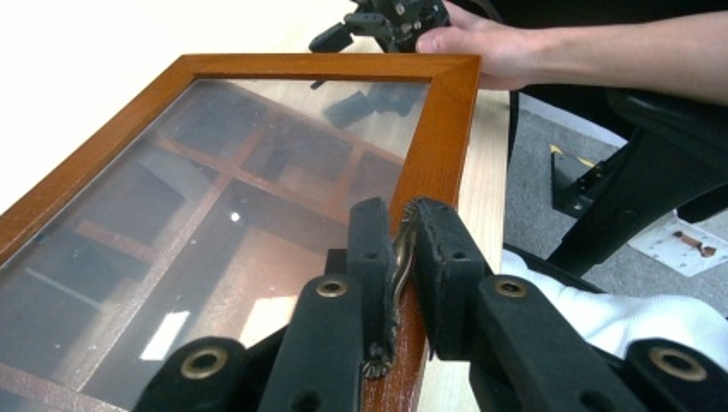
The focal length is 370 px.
In the actual world, the point at (102, 290) is how far from the point at (526, 72), in centimeters? Tell me briefly.
Best guess: 34.4 cm.
Check which of the point at (102, 290) and the point at (301, 131) is farther from the camera. Tell me briefly.
The point at (301, 131), it's more distant.
How far is the point at (95, 254) from where the picture was taken, in centimeters? Tell me briefly.
17.3 cm from the camera.
How far does the camera sit from the point at (632, 182), in centimeters? Tell me briefly.
The point at (632, 182) sits about 41.7 cm away.
